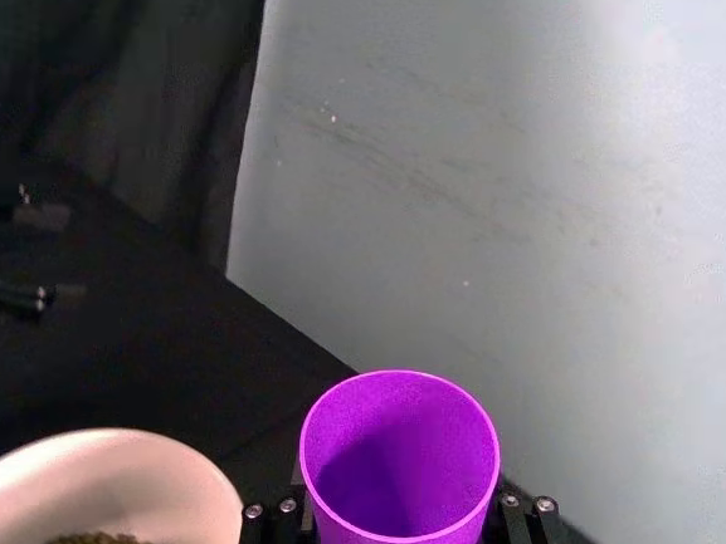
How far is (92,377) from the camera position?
40.4cm

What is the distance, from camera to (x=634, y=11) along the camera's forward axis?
0.589m

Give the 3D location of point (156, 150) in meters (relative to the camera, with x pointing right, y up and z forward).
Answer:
(-0.353, 0.209, 0.847)

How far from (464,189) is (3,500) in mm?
639

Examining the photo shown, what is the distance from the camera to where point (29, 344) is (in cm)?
41.3

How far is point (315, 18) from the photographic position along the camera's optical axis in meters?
0.818

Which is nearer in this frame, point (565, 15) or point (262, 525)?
point (262, 525)

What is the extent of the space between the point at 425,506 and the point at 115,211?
2.086ft

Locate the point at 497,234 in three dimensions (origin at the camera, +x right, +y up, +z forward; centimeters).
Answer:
(19.4, 5.4, 71.8)

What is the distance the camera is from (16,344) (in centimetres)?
40.9

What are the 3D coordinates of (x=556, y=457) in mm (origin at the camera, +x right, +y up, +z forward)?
(290, -279, 732)

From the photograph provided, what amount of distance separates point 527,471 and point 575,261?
0.339m

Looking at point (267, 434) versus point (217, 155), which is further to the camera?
point (217, 155)

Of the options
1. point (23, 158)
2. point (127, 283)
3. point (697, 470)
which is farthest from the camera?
point (23, 158)

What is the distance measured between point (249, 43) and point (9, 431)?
25.47 inches

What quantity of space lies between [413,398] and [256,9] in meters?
0.773

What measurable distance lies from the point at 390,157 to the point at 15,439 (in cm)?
61.1

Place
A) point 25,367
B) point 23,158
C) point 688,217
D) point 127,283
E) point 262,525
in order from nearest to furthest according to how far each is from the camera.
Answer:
point 262,525
point 25,367
point 127,283
point 688,217
point 23,158

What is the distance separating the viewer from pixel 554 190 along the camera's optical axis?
2.194ft

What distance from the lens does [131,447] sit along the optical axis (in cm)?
27.4

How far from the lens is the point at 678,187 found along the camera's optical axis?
1.949ft

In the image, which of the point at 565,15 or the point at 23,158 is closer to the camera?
the point at 565,15

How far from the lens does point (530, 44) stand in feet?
2.148
